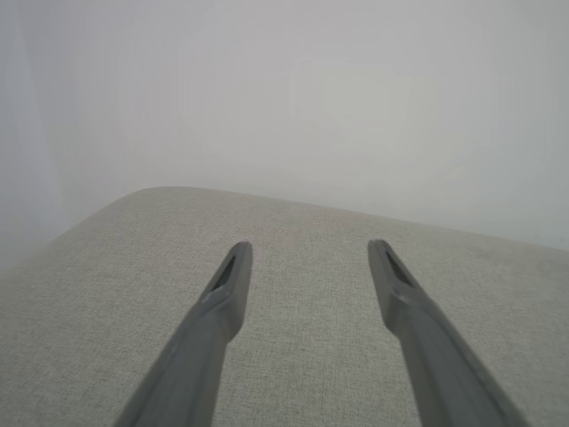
The direct distance between the surface at (433, 46) and the surface at (473, 50) works out to 7.4 centimetres.
Going straight from the surface at (412, 32) to the surface at (101, 18) covers 56.8 centimetres.
Looking through the camera, the surface at (296, 80) is about 54.3 centimetres away.
Along the camera's viewing axis, the surface at (473, 50) is 48.1 centimetres out.
